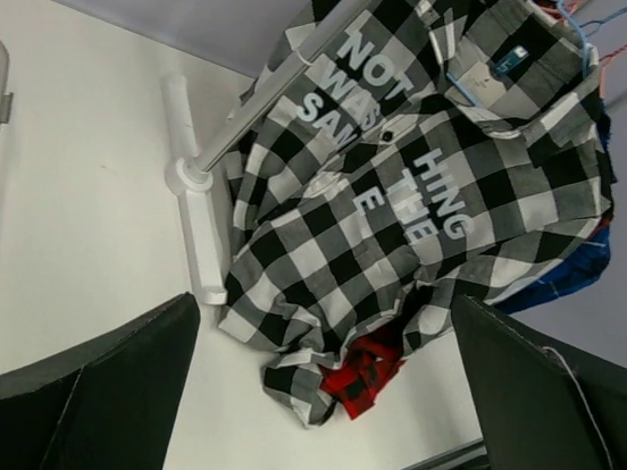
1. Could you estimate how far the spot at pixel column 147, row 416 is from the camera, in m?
0.108 meters
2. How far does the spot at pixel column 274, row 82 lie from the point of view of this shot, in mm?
483 millimeters
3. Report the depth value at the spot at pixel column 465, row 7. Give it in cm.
47.1 centimeters
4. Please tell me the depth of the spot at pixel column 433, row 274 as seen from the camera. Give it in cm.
52.9 centimeters
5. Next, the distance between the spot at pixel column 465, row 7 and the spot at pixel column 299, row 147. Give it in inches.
10.2 inches
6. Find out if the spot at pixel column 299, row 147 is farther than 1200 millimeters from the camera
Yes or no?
No
